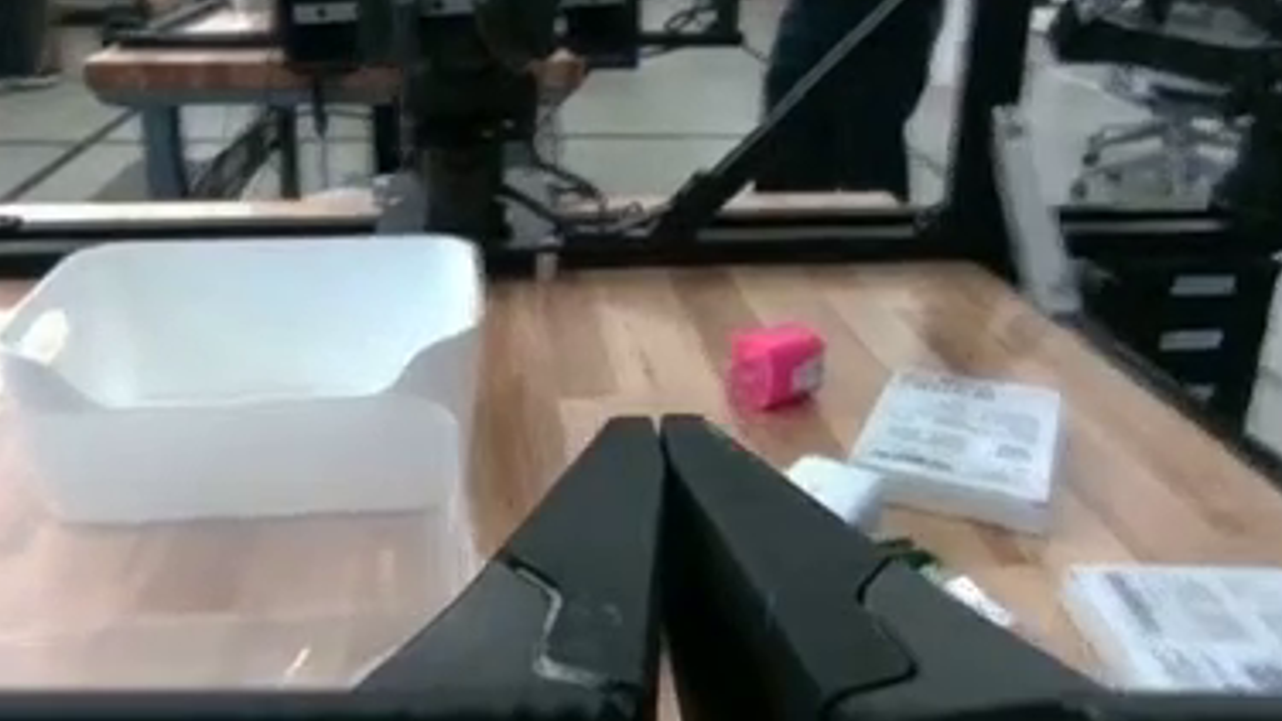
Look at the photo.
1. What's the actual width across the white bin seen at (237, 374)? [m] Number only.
0.187
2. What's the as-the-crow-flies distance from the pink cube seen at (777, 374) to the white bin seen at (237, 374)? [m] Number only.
0.280
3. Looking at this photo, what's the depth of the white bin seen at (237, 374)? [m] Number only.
0.577
